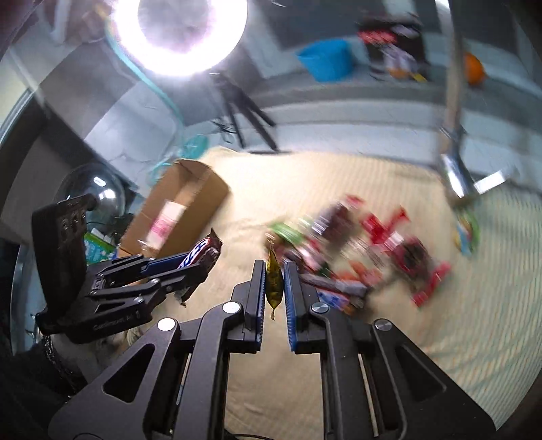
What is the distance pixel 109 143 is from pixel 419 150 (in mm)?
811

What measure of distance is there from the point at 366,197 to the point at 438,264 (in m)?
0.125

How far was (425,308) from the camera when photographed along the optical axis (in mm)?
150

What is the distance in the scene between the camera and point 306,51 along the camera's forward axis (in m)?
0.345

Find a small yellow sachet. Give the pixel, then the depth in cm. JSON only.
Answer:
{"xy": [273, 282], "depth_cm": 11.5}

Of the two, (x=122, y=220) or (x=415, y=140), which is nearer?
(x=415, y=140)

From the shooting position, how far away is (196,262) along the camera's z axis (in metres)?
0.174

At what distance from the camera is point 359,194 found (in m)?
0.254

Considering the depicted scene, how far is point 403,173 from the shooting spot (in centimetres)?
23.5

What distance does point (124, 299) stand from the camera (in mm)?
118

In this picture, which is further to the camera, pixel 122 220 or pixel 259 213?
pixel 122 220

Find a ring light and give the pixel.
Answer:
(179, 30)

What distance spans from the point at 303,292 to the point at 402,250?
0.433 feet

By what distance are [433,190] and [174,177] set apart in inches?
19.07

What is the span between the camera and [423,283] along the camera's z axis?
0.157 metres

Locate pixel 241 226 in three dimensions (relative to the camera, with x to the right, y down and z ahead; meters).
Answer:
(-0.046, 0.019, 0.315)

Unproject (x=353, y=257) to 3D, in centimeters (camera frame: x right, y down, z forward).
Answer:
(8.6, 4.5, 20.5)

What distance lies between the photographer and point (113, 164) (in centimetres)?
52.2

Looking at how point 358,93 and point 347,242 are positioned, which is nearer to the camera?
point 347,242
